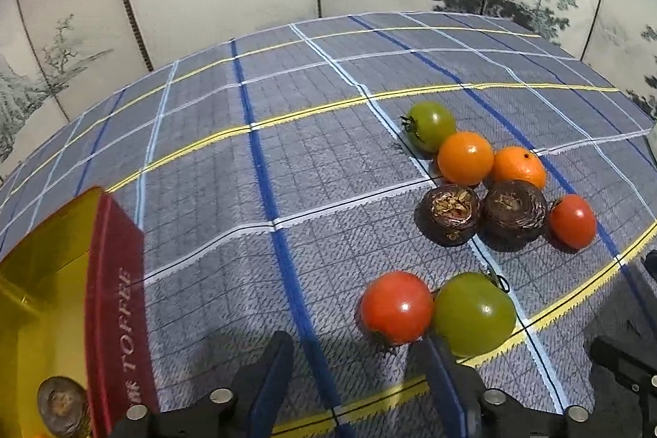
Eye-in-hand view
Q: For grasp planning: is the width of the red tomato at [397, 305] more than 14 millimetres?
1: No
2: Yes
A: 2
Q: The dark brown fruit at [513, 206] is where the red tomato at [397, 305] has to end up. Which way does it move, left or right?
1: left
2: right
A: 2
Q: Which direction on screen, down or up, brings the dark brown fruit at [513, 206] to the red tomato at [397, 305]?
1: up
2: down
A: 2
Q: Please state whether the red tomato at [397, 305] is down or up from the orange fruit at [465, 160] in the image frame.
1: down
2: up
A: 1
